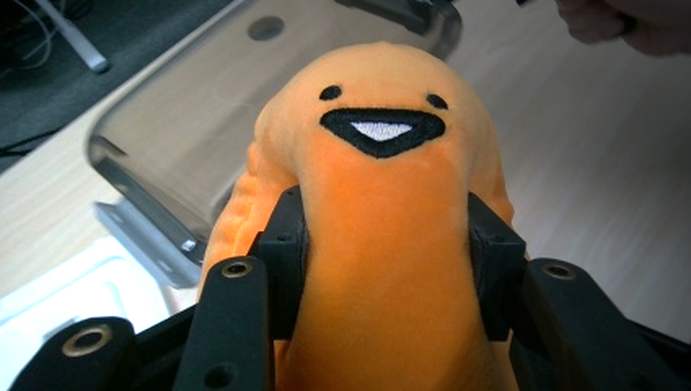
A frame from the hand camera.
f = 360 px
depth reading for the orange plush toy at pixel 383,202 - 8.3 cm
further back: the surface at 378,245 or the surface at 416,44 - The surface at 416,44
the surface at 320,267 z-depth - 7.8 cm
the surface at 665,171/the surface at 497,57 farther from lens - The surface at 497,57
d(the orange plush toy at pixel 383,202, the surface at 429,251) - 1.5 cm
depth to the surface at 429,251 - 7.9 cm
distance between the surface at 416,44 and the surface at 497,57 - 16.5 cm
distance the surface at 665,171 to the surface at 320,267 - 36.3 cm
